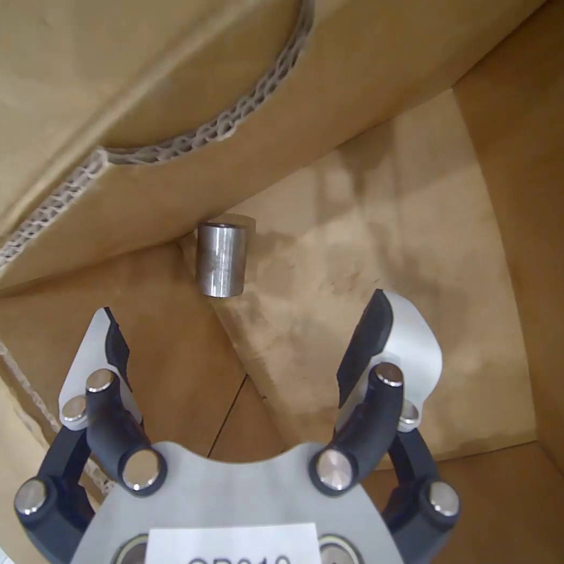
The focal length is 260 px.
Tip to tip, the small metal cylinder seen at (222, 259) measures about 57 millimetres.
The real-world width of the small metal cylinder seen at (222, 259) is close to 39 millimetres.
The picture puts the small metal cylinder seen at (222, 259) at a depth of 195 millimetres.
